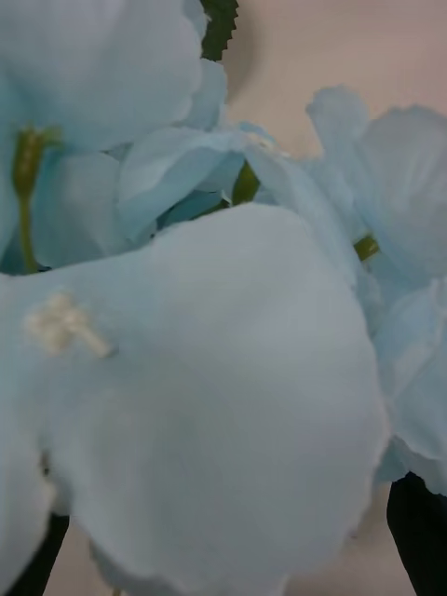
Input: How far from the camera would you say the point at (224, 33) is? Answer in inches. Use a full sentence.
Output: In camera coordinates, the point at (224, 33) has a depth of 5 inches.
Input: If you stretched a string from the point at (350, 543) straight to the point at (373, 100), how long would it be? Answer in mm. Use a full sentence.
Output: distance from the point at (350, 543) to the point at (373, 100) is roughly 146 millimetres
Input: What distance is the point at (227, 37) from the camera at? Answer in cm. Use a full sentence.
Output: From where the picture was taken, the point at (227, 37) is about 12 centimetres away.
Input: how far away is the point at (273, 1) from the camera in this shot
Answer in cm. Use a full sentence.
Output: The camera sees the point at (273, 1) at a depth of 13 centimetres.
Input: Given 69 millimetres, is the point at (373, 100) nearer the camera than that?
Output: no
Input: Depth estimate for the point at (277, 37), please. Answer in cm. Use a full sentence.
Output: The point at (277, 37) is at a depth of 13 centimetres.
